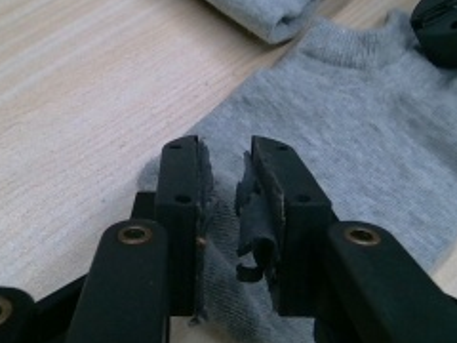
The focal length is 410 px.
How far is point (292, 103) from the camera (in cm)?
13.5
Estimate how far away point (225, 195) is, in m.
0.103
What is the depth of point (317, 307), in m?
0.075
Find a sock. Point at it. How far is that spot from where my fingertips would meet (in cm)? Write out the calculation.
Where the fingertips would meet: at (225, 180), depth ≈ 11.4 cm
Sock: at (410, 134), depth ≈ 13.9 cm
Forward = object depth - fingertip depth = 13.9 - 11.4 = 2.5 cm
Right of the fingertips ≈ 6.5 cm
Down from the fingertips ≈ -1.4 cm
Total distance = sqrt(forward^2 + right^2 + down^2) = sqrt(2.5^2 + 6.5^2 + (-1.4)^2) = 7.1 cm
